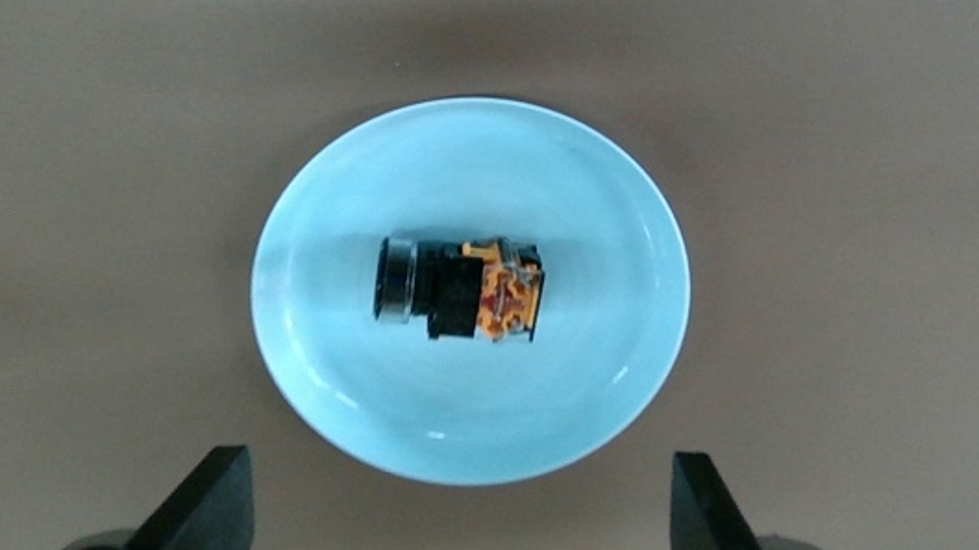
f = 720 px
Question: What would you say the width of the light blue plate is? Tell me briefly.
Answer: Something like 7.3 inches.

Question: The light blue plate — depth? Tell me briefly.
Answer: Roughly 13.5 inches from the viewpoint.

